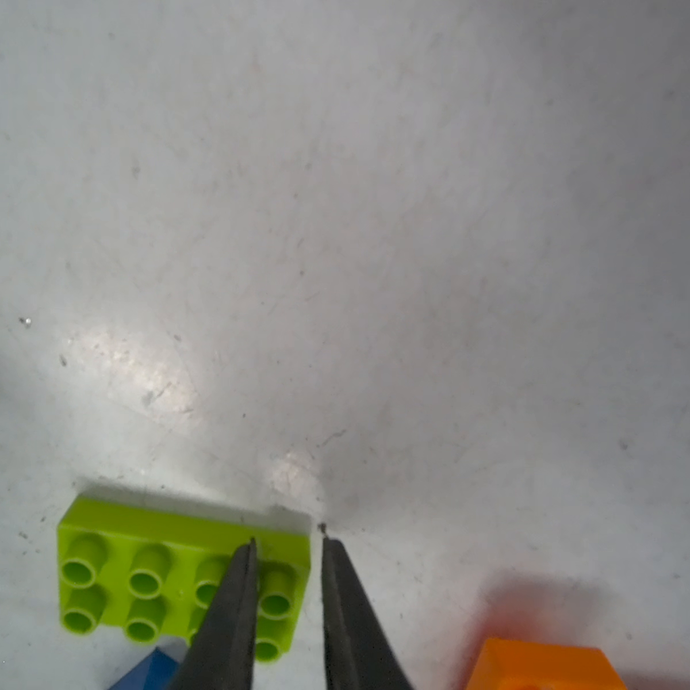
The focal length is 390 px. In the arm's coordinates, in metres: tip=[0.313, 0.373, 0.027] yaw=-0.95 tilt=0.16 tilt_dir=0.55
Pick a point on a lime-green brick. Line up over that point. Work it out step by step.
Lime-green brick: at (140, 562)
Where the gripper would land: (296, 557)
Error right in the image: about -0.037 m
Error up in the image: about 0.001 m
Image right, in the arm's axes = (cos(yaw), sin(yaw)) = (cos(-0.95), sin(-0.95)) = (0.582, -0.813)
Image up, in the arm's axes = (-sin(yaw), cos(yaw)) = (0.813, 0.582)
Move = error right * image right + error up * image up = -0.037 * (0.582, -0.813) + 0.001 * (0.813, 0.582) = (-0.021, 0.031) m
Target = tip + move = (0.313, 0.373) + (-0.021, 0.031) = (0.292, 0.404) m
Length of the move = sqrt((-0.021)^2 + 0.031^2) = 0.037 m
Lined up to begin with (within 0.02 m)? 0.037 >= 0.02, so no
